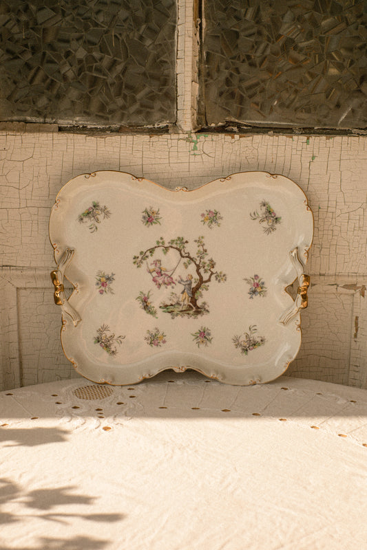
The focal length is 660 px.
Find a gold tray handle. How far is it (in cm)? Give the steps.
Position in the image: (60, 287)
Endpoints: (65, 249), (75, 326)
Span in the image = √((75 - 65)² + (326 - 249)²) = 78 px
Real span ≈ 12.1 cm
Depth = focal length × real span / span in the image = 660 × 12.1 / 78 = 102.4 cm
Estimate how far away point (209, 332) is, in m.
1.062
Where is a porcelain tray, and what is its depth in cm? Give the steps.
Position in the image: (180, 276)
Endpoints: (54, 276), (306, 276)
Span in the image = 306 - 54 = 252 px
Real span ≈ 40.2 cm
Depth = focal length × real span / span in the image = 660 × 40.2 / 252 = 105.3 cm
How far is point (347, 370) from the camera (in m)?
1.140
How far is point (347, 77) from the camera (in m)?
1.092
